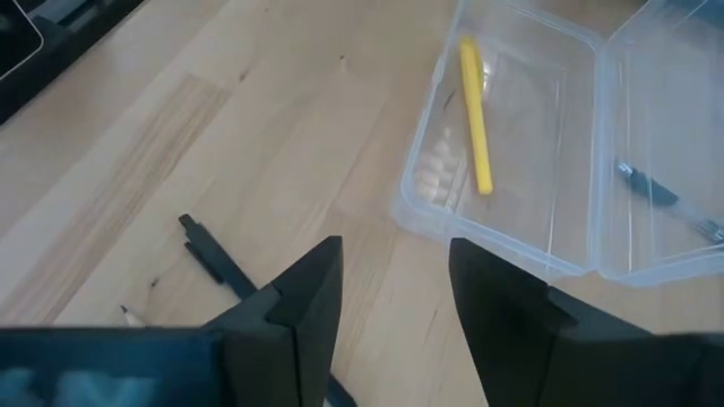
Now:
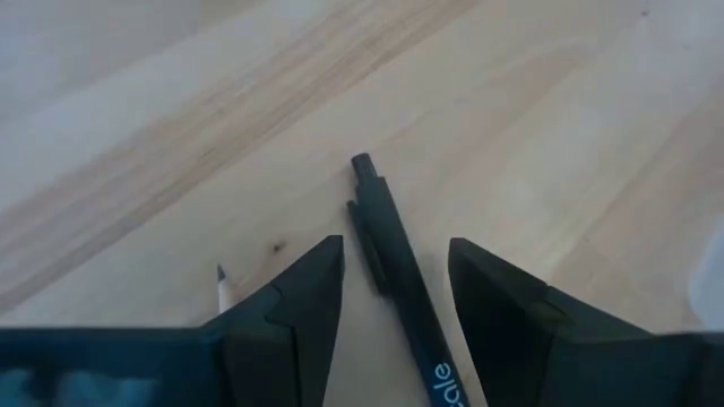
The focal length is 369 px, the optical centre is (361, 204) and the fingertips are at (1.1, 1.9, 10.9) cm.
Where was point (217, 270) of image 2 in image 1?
[121, 308]
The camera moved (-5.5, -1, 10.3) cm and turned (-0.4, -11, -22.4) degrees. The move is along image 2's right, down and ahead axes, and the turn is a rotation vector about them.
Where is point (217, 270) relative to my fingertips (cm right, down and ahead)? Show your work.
In image 1: (121, 308)
Lens distortion: small
Corrected for the turn = (121, 308) rotated by (0.4, 11, 22.4) degrees = (192, 219)
Parallax in y = 219 - 270 = -51 px
Pixels from centre = 219 - 204 = 15 px
Depth = (focal length * move down - pixels from centre * move ahead) / parallax = (369 * (-1) - 15 * 10.3) / (-51) = (-369 - 154.5) / (-51) = -523.5 / (-51) = 10.3 cm
Right of the camera = (x - centre x) * depth / focal length = (217 - 361) * 10.3 / 369 = -4.0 cm
Down from the camera = (y - centre y) * depth / focal length = (270 - 204) * 10.3 / 369 = 1.8 cm
Offset = (right, down, depth) - fingertips = (-4.0, 1.8, 10.3) - (1.1, 1.9, 10.9) = (-5.1, -0.1, -0.6) cm
Would the fingertips close on that exact spot? no
